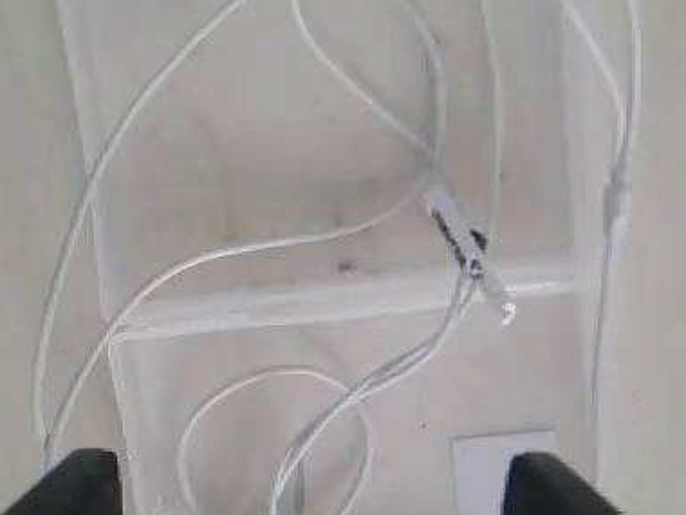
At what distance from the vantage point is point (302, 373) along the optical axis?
21.1 cm

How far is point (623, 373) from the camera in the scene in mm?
213

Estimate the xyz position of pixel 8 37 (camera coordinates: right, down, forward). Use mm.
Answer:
(-76, -50, 202)

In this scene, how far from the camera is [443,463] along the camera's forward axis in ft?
0.704

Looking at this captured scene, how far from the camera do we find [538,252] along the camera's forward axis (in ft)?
0.685

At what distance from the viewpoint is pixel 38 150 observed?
0.672ft

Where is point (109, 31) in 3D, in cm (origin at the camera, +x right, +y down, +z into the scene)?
(-5.3, -5.1, 20.1)

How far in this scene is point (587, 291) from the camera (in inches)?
8.29

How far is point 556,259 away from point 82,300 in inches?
4.40

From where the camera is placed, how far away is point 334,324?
0.210 metres

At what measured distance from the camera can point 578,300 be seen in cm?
21.1

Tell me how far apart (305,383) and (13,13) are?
0.108 metres

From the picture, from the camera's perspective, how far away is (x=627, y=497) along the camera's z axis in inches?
8.53

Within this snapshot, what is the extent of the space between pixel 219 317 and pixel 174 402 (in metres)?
0.023

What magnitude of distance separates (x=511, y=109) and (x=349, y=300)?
2.27 inches

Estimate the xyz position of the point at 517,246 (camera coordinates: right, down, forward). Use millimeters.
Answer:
(40, -2, 209)

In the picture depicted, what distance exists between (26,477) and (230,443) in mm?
50

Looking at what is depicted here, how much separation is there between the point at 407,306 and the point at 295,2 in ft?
0.243
